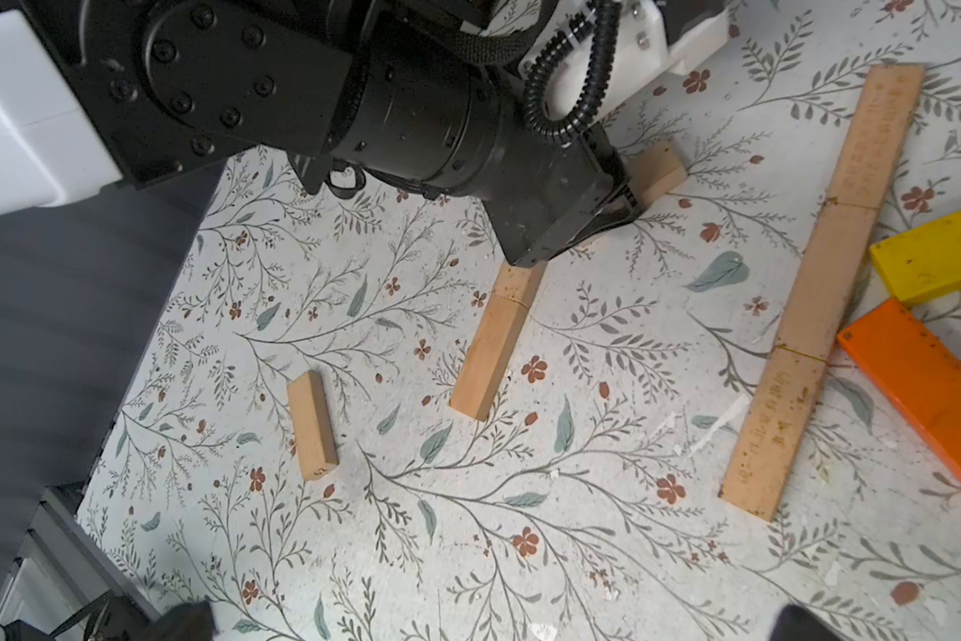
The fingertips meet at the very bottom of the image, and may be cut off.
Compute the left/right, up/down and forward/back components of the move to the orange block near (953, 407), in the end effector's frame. right: 0.192 m, down: 0.049 m, forward: 0.135 m
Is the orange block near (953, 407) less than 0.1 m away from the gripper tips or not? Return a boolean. false
